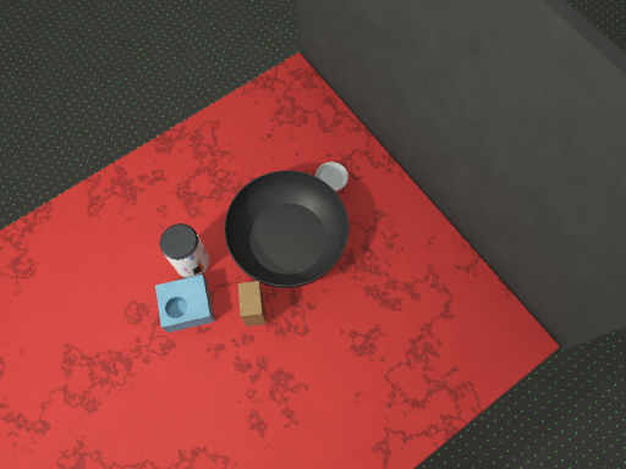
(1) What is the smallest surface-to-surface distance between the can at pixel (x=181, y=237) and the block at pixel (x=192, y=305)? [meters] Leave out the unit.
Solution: 0.011
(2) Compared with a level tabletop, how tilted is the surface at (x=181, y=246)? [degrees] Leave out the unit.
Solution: 0
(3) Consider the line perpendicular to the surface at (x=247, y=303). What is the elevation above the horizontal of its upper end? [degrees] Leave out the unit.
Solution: 90
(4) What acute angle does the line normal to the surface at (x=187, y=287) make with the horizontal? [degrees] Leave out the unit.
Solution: 90
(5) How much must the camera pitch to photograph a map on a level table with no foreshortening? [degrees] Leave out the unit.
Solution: 21
